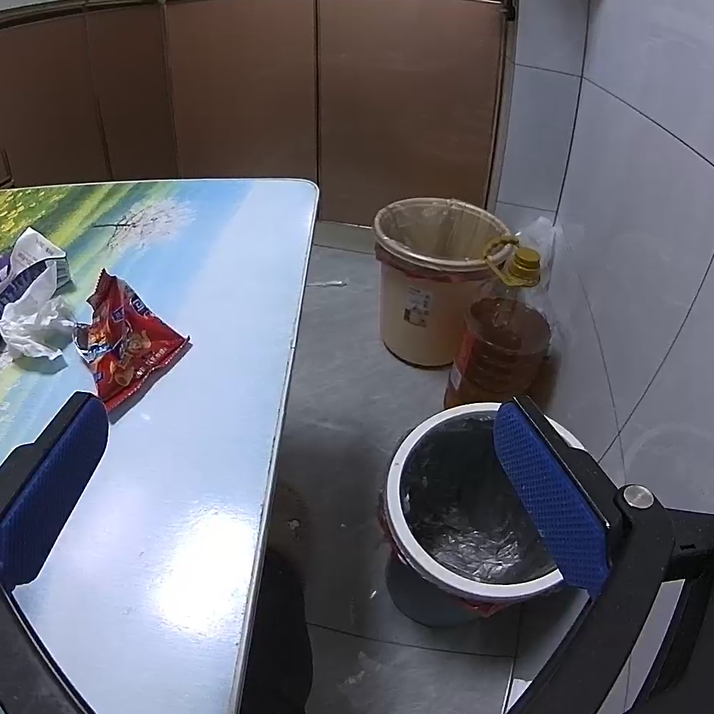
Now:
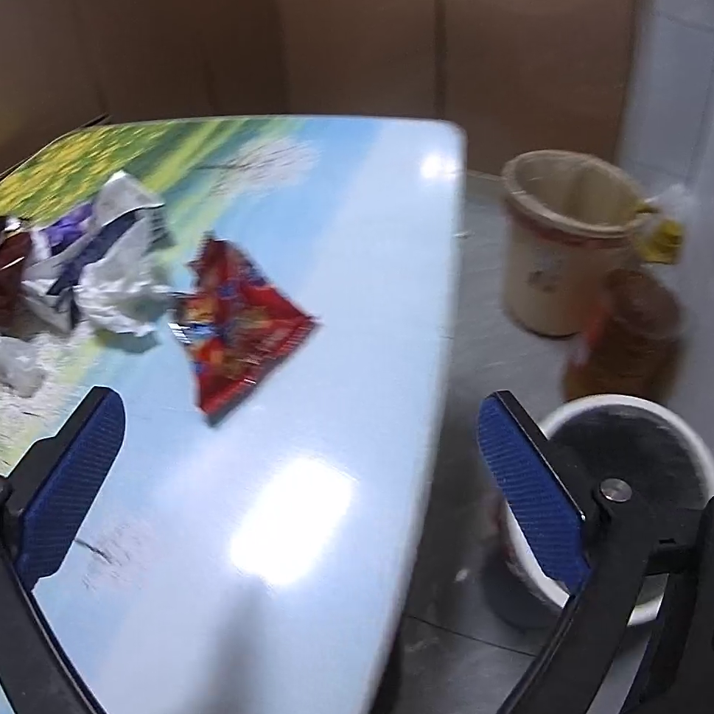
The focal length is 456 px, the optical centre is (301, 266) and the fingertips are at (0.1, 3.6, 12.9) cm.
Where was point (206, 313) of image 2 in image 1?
[102, 337]
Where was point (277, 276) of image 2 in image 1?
[157, 311]
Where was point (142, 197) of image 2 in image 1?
[50, 249]
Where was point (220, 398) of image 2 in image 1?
[115, 402]
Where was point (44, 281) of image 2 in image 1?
out of view
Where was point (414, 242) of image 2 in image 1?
[271, 281]
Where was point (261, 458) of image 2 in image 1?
[146, 452]
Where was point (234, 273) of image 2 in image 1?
[123, 303]
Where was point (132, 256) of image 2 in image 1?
[43, 296]
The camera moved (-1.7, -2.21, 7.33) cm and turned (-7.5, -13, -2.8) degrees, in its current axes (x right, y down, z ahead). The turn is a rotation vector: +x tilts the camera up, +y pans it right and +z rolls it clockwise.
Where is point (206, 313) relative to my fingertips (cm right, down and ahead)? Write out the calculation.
Same point in image 1: (102, 337)
Lens distortion: too large to triangulate
Depth by eye ~ 23.1 cm
Right of the camera = (x - centre x) * depth / focal length = (206 - 301) * 23.1 / 456 = -4.8 cm
Down from the camera = (y - centre y) * depth / focal length = (313 - 266) * 23.1 / 456 = 2.4 cm
From the fingertips = (right, down, depth) - fingertips = (-4.8, 2.4, 23.1) - (0.1, 3.6, 12.9) = (-4.9, -1.2, 10.2) cm
Between the fingers? no
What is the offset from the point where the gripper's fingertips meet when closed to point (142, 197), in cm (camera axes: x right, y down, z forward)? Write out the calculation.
Same point in image 1: (50, 249)
Lens distortion: too large to triangulate
Depth by eye ~ 33.7 cm
Right of the camera ~ -12.3 cm
Down from the camera ~ -5.3 cm
From the fingertips = (right, down, depth) - fingertips = (-12.3, -5.3, 33.7) - (0.1, 3.6, 12.9) = (-12.4, -8.9, 20.8) cm
Between the fingers? no
